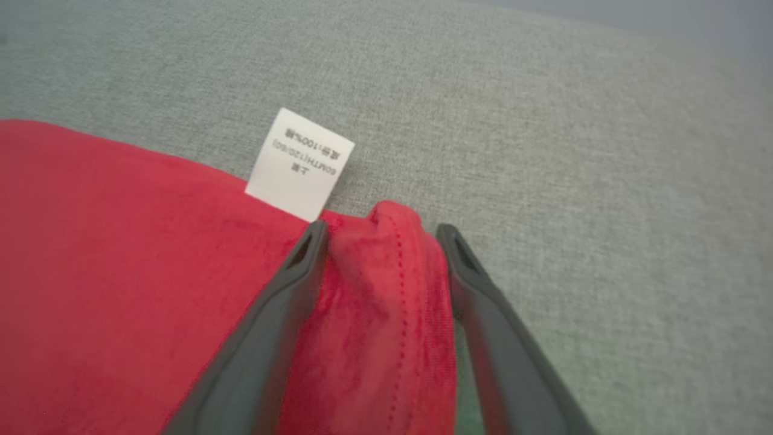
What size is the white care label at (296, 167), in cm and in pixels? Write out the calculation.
True span ≈ 3.0 cm
Edge pixels: (278, 207), (318, 124)
Span in the image = √((318 − 278)² + (207 − 124)²) = 92 px
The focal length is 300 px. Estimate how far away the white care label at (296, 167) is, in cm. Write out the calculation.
Distance from the camera = focal length × true span ÷ span in the image = 300 × 3.0 ÷ 92 = 9.8 cm
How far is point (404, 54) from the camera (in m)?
0.145
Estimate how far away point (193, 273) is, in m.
0.090
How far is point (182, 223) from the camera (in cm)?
9.7
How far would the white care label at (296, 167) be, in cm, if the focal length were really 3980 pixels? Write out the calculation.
Distance from the camera = focal length × true span ÷ span in the image = 3980 × 3.0 ÷ 92 = 129.8 cm
